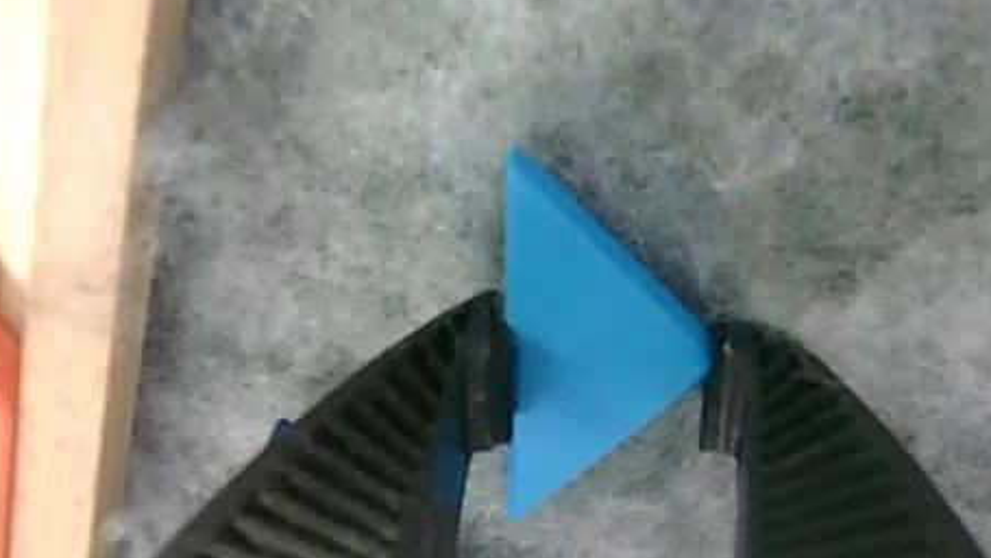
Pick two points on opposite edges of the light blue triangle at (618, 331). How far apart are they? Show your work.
Actual span ~ 2.2 cm
Edges: (513, 334), (707, 330)
Apparent span = sqrt((707 - 513)**2 + (334 - 330)**2) = 194 px
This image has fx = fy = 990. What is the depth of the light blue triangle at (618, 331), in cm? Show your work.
Distance = focal length * actual span / apparent span = 990 * 2.2 / 194 = 11.2 cm
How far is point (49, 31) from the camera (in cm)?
9.8
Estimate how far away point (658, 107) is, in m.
0.110
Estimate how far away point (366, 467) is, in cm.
9.3
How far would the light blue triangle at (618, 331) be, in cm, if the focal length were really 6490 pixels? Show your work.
Distance = focal length * actual span / apparent span = 6490 * 2.2 / 194 = 73.6 cm
